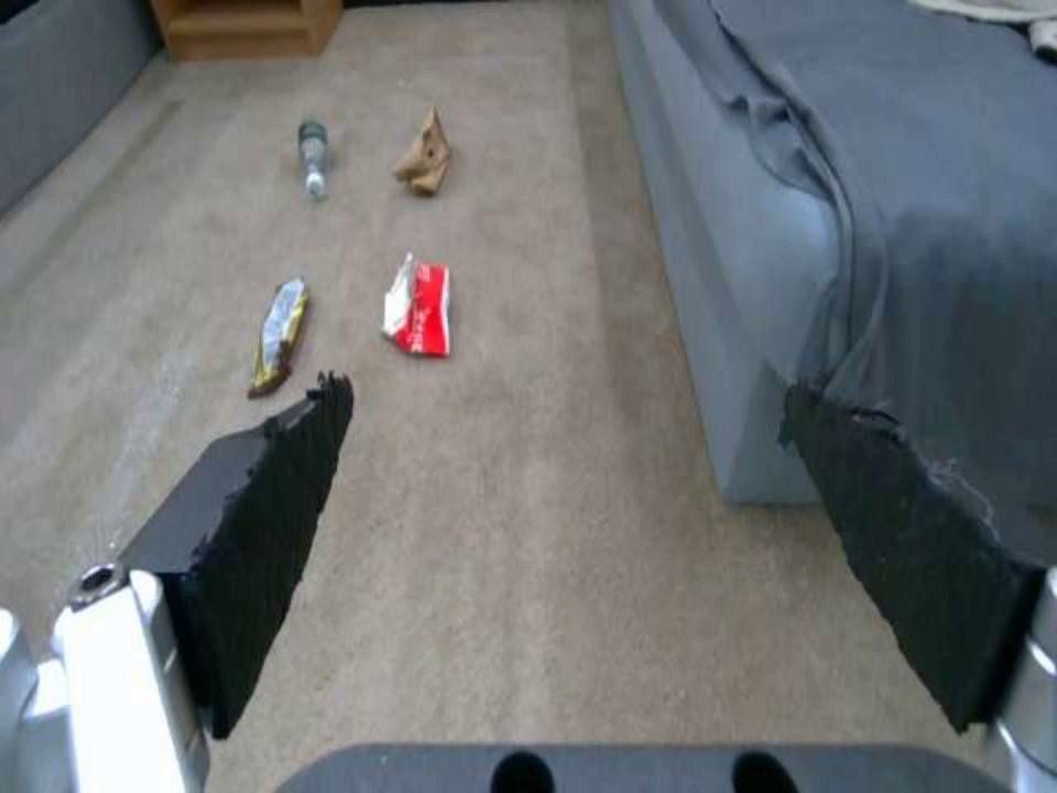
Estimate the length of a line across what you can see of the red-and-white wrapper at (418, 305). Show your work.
Actual size ≈ 9.8 cm
Opposite edges: (384, 305), (448, 305)
Size in pixels = 448 - 384 = 64 px
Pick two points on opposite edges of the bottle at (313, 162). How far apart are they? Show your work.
Actual size ≈ 15.0 cm
Opposite edges: (313, 119), (313, 198)
Size in pixels = 198 - 119 = 79 px
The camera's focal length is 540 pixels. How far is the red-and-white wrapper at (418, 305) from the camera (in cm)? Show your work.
Depth = focal length * actual size / size in pixels = 540 * 9.8 / 64 = 82.7 cm
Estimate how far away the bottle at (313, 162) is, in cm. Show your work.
Depth = focal length * actual size / size in pixels = 540 * 15.0 / 79 = 102.5 cm
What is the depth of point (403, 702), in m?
0.518
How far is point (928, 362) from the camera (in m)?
0.425
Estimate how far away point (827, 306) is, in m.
0.406
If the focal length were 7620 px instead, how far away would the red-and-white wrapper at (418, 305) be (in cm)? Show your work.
Depth = focal length * actual size / size in pixels = 7620 * 9.8 / 64 = 1166.8 cm
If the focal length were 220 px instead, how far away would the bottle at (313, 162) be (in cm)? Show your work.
Depth = focal length * actual size / size in pixels = 220 * 15.0 / 79 = 41.8 cm
